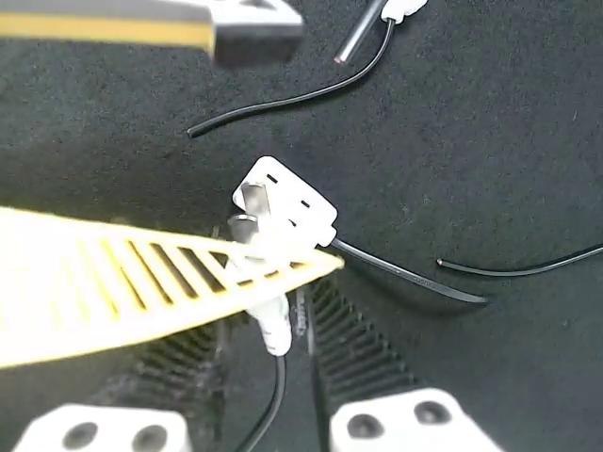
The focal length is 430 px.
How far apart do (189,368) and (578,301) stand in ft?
0.92

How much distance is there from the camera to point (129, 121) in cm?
21.2

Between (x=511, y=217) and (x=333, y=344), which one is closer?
(x=333, y=344)

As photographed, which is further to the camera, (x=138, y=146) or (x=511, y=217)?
(x=511, y=217)

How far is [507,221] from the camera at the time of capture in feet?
0.86

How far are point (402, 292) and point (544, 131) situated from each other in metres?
0.13

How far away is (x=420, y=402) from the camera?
77mm

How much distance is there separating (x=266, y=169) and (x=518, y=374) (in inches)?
8.18

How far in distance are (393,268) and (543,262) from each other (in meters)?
0.10

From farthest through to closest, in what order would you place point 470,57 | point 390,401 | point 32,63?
1. point 470,57
2. point 32,63
3. point 390,401

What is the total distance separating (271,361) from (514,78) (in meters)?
0.22

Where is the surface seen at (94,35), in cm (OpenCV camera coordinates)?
(-3.2, -2.9, 6.7)

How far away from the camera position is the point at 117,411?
7.5cm

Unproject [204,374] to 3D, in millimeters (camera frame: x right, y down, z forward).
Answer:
(-19, 32, 89)

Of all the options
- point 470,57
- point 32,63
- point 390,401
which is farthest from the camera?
point 470,57

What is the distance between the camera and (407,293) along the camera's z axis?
253 millimetres

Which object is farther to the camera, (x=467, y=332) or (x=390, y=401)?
(x=467, y=332)

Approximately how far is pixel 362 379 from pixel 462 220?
0.19 meters

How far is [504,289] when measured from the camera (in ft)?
0.87

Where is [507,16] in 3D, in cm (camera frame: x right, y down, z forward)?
(12.3, -11.9, 25.1)

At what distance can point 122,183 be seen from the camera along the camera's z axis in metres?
0.21

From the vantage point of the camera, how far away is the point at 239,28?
0.233 feet

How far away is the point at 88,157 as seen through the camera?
0.686 ft
